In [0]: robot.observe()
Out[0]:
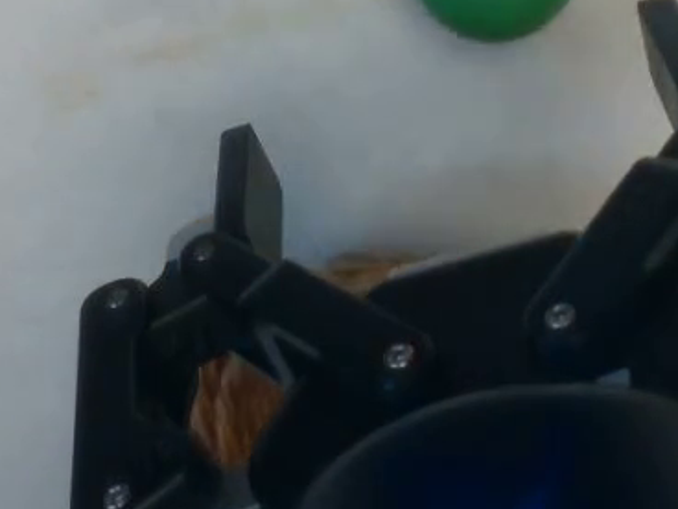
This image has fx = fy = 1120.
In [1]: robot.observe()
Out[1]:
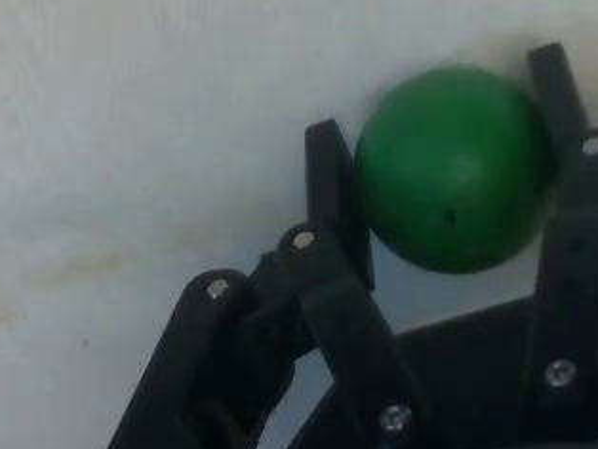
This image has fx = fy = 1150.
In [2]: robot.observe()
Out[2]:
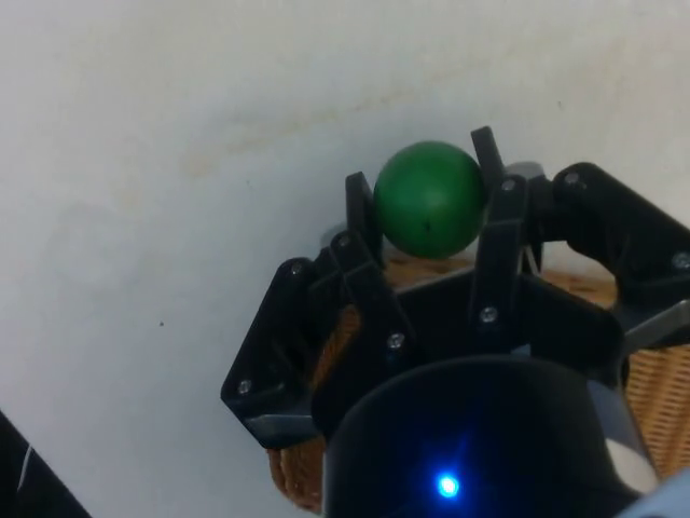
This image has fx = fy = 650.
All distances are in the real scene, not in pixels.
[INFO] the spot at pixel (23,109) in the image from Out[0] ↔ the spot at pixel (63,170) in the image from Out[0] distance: 1 inch
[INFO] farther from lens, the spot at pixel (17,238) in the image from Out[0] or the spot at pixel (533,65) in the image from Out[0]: The spot at pixel (17,238) in the image from Out[0]
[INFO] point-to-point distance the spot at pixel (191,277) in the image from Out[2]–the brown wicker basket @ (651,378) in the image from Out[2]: 11 inches
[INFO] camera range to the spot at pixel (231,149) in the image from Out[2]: 14 inches
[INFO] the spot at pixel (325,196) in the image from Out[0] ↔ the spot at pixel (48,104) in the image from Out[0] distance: 4 inches
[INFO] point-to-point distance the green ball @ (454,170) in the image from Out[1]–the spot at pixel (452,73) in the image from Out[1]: 1 inch
